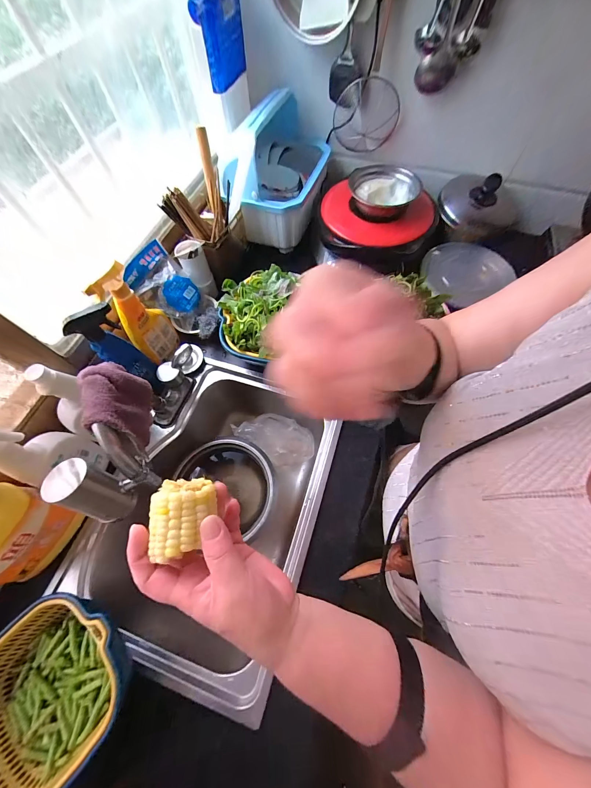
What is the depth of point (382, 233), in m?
0.700
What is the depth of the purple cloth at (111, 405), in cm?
40.4
